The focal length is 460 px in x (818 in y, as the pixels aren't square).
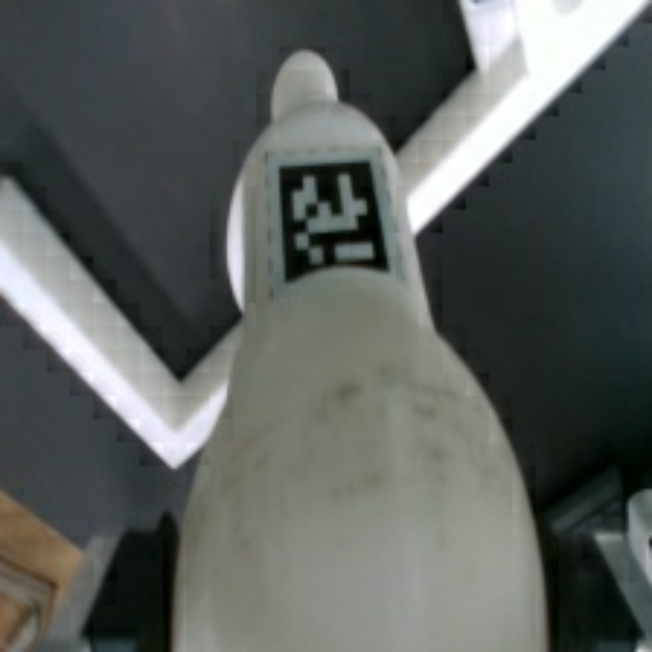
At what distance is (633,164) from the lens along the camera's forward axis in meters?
0.367

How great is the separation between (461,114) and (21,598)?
95.91 inches

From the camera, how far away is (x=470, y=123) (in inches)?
11.76

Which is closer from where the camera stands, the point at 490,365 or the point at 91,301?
the point at 91,301

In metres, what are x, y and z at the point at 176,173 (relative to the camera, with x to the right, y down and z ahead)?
(-0.103, -0.056, 0.308)

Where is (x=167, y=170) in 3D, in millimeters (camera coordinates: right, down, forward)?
(-108, -56, 306)

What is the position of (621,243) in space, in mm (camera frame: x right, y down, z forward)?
(252, -38, 400)

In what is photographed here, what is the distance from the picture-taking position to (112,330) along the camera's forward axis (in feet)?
1.091

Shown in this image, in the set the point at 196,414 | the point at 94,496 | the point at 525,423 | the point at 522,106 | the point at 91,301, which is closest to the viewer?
the point at 522,106

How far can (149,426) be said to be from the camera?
0.354 metres

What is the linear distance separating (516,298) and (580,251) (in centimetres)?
5.6

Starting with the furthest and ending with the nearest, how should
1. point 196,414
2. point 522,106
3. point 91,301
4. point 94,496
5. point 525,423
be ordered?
point 525,423
point 94,496
point 196,414
point 91,301
point 522,106

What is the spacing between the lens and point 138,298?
0.344m

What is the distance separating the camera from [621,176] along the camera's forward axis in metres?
0.369

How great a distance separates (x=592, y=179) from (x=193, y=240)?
0.310 m

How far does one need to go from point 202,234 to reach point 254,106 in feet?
0.225

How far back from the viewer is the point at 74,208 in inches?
12.05

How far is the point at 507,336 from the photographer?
1.400 feet

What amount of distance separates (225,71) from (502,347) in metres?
0.287

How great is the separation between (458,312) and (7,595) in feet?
7.732

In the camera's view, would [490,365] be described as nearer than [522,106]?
No

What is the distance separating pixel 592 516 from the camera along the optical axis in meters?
0.548

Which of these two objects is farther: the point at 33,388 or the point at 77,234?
the point at 33,388
